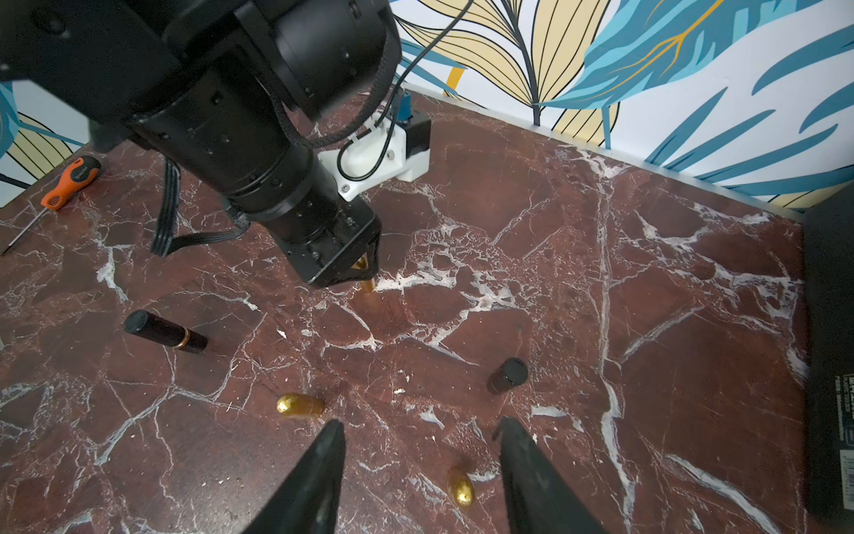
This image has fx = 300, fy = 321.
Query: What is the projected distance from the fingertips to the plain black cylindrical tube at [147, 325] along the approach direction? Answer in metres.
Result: about 0.147 meters
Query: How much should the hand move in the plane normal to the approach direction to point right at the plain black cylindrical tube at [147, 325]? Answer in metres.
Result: left by 0.240 meters, down by 0.074 meters
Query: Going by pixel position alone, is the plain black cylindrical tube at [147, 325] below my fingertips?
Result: no
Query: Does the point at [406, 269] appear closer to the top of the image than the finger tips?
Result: yes
